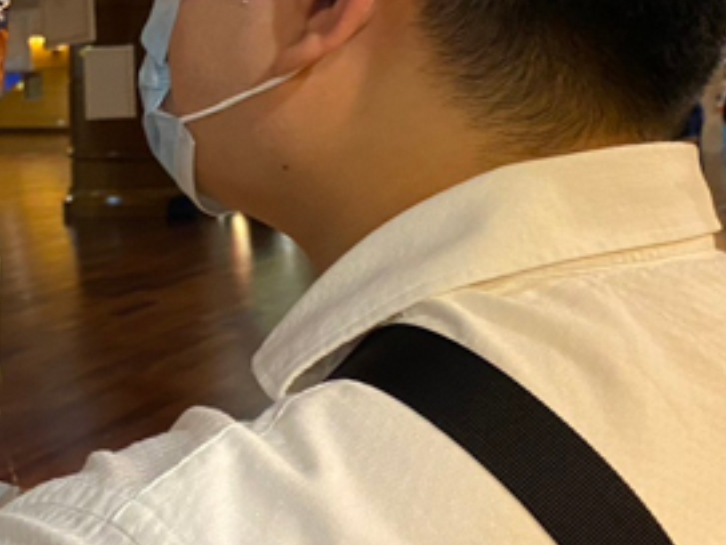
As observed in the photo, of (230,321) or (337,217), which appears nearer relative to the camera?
(337,217)

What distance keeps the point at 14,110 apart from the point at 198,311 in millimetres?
22270

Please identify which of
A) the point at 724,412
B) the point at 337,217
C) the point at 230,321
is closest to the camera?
the point at 724,412

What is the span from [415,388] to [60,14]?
1584 mm

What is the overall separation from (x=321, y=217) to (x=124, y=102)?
777cm

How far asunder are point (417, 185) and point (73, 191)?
12.5 m

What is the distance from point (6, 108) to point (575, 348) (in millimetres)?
29477

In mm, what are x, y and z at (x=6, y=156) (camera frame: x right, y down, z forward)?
(-6253, -2029, 22576)

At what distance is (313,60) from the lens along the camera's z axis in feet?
2.39

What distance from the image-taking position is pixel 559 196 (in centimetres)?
68

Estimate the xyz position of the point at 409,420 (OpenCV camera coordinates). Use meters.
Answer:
(0.02, 0.06, 0.55)

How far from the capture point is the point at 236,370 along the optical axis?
6589 millimetres

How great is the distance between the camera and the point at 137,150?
1249 centimetres

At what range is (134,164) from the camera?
12498 millimetres

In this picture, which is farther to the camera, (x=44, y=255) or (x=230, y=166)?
(x=44, y=255)

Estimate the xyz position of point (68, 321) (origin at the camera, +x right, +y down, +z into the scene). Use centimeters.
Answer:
(-174, 30, 767)

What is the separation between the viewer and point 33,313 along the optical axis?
7.89 m

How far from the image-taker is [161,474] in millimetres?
535

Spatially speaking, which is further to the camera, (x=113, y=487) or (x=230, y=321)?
(x=230, y=321)

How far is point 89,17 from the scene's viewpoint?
200 centimetres

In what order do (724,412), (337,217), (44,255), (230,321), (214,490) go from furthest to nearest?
(44,255)
(230,321)
(337,217)
(724,412)
(214,490)

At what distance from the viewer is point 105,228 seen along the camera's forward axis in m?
11.9

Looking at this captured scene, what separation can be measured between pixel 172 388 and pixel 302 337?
5.61 meters
